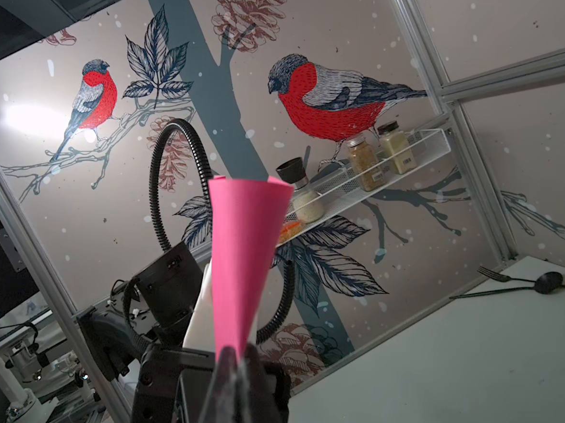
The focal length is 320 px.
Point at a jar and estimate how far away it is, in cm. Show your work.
Pixel: (362, 158)
Edge pixels: (352, 136), (376, 187)
Size in pixels = √((376 − 352)² + (187 − 136)²) = 56 px
Actual size ≈ 11.6 cm
Depth = focal length × actual size ÷ size in pixels = 320 × 11.6 ÷ 56 = 66.3 cm
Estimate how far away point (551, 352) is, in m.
0.547
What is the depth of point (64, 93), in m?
0.732
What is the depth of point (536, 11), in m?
0.548
